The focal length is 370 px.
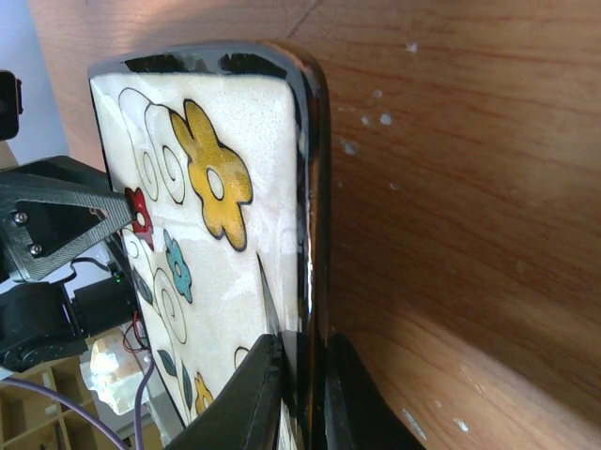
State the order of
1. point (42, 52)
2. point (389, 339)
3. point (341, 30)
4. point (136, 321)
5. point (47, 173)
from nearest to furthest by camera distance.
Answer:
point (341, 30), point (389, 339), point (47, 173), point (136, 321), point (42, 52)

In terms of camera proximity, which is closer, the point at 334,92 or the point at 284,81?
the point at 284,81

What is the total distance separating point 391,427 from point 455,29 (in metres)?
0.073

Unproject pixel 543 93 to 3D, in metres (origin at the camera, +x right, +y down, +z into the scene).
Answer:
(0.042, -0.023, 0.063)

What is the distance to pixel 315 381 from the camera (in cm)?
8.3

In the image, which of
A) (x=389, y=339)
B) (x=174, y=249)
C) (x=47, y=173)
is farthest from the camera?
(x=47, y=173)

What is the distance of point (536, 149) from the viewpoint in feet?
0.219

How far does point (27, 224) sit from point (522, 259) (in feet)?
0.852

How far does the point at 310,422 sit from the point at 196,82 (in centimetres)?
10.1

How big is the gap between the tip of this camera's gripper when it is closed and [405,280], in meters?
0.033

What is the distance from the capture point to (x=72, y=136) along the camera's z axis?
558 mm

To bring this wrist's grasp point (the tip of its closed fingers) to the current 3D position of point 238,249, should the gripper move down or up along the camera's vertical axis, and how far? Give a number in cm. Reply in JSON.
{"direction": "up", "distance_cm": 2.4}

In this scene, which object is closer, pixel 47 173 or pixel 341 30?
pixel 341 30

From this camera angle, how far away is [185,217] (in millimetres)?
161

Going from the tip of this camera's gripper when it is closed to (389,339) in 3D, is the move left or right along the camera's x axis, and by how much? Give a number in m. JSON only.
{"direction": "right", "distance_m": 0.027}

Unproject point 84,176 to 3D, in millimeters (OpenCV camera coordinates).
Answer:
(-143, -31, 243)

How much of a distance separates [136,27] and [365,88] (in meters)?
0.180

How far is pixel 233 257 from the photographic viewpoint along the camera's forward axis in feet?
0.421

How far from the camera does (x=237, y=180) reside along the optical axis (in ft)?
0.362

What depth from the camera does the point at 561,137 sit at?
0.063 metres

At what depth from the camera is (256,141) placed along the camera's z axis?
9.4 cm

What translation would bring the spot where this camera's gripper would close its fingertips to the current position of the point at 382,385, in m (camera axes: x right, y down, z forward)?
(0.027, 0.023, 0.029)

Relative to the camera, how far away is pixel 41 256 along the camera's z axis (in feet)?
0.753

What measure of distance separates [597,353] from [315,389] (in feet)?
0.185

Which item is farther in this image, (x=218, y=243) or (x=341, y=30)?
(x=218, y=243)

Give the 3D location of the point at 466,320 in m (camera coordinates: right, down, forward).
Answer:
(0.041, 0.024, 0.090)

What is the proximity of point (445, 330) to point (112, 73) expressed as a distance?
19.1 cm
